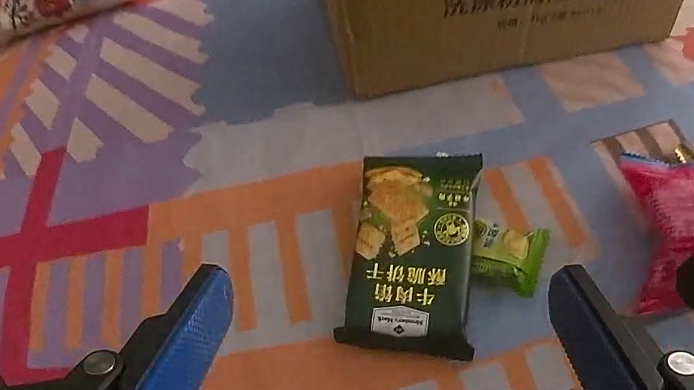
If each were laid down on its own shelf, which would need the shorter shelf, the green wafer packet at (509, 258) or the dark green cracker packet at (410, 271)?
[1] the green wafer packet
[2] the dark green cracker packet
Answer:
[1]
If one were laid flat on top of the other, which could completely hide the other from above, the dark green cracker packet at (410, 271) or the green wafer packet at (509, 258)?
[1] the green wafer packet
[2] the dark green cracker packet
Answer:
[2]
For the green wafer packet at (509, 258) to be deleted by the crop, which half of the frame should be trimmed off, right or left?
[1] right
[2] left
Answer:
[1]
